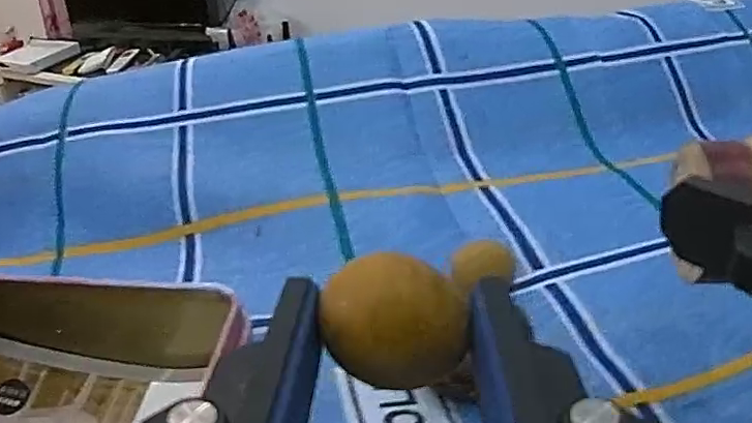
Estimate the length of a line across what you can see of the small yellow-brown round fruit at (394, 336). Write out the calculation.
Real size: about 2.5 cm
Edge pixels: (394, 252), (394, 389)
Size in pixels = 389 - 252 = 137 px
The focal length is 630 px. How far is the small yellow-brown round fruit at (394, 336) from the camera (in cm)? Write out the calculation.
Depth = focal length * real size / size in pixels = 630 * 2.5 / 137 = 11.5 cm
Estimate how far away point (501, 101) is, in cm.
37.4
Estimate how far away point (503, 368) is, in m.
0.090
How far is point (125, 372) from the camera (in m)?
0.223
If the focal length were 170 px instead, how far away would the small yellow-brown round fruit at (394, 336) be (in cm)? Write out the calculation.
Depth = focal length * real size / size in pixels = 170 * 2.5 / 137 = 3.1 cm
